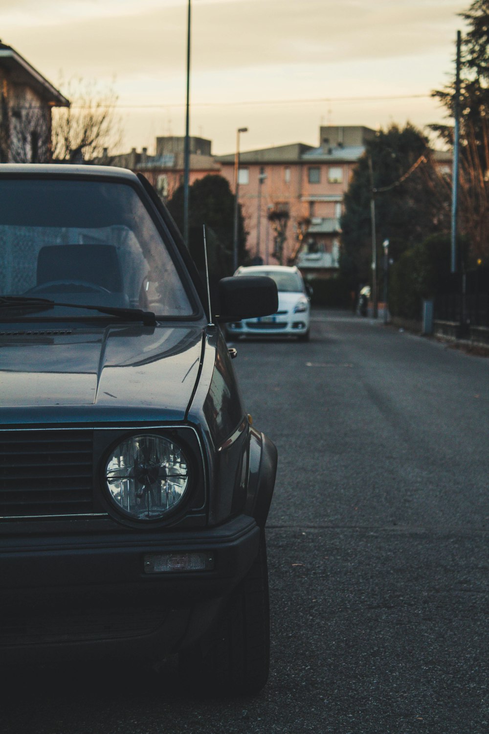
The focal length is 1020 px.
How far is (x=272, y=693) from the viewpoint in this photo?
3.06 m

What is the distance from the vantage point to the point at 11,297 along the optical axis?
3.43 m

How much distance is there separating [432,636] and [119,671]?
1.15 metres

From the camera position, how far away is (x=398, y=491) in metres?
6.27

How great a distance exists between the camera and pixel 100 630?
8.45 feet

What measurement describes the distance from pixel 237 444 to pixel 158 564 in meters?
0.45

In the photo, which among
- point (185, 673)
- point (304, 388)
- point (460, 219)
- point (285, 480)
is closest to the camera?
point (185, 673)

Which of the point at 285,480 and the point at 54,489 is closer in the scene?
the point at 54,489

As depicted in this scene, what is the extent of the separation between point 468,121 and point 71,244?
35.0 m

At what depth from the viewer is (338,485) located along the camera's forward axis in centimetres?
646

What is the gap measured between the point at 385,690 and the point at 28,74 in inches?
1352

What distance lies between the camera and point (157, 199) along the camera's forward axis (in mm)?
3949

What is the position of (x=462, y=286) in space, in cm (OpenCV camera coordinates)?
(516, -190, 2420)

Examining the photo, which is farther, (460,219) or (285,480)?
(460,219)

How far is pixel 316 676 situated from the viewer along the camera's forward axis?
10.6ft

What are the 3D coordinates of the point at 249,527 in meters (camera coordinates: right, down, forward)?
(0.01, 0.42, 2.69)

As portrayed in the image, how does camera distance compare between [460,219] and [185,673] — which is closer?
[185,673]

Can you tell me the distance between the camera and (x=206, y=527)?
100 inches

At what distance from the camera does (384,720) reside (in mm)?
2898

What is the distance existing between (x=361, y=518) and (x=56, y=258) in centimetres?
256

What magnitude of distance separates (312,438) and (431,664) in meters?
5.19

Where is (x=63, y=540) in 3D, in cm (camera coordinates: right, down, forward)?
(-44, 42, 246)

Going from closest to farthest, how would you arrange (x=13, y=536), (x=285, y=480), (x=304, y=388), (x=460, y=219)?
(x=13, y=536), (x=285, y=480), (x=304, y=388), (x=460, y=219)
